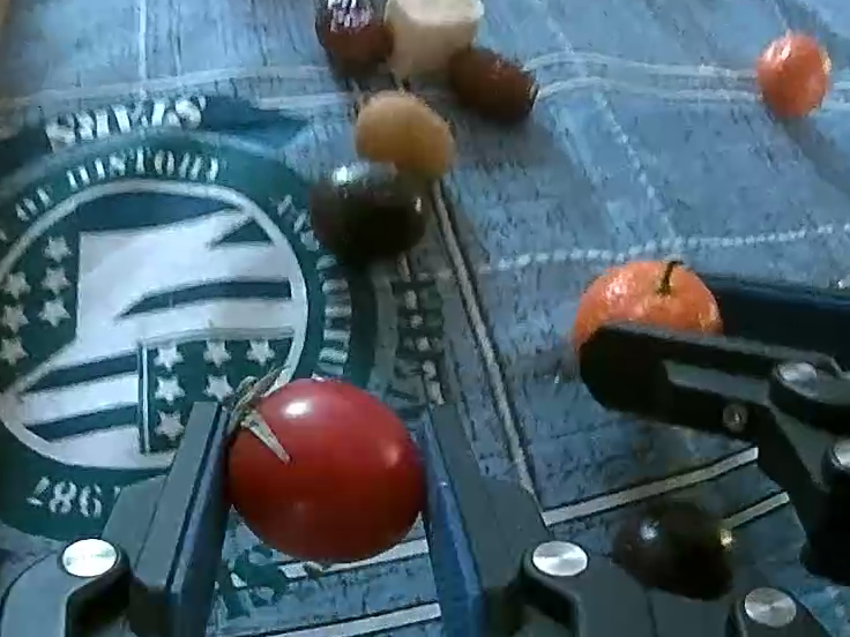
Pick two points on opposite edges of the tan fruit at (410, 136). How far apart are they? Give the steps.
Real size ≈ 2.9 cm
Opposite edges: (358, 113), (453, 156)
Size in pixels = √((453 - 358)² + (156 - 113)²) = 104 px
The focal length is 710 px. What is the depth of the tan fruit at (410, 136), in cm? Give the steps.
Depth = focal length · real size / size in pixels = 710 · 2.9 / 104 = 19.8 cm
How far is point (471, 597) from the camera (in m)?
0.074
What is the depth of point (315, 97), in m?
0.219
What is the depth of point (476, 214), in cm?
19.6
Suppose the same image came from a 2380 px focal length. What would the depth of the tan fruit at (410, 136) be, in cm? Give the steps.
Depth = focal length · real size / size in pixels = 2380 · 2.9 / 104 = 66.4 cm
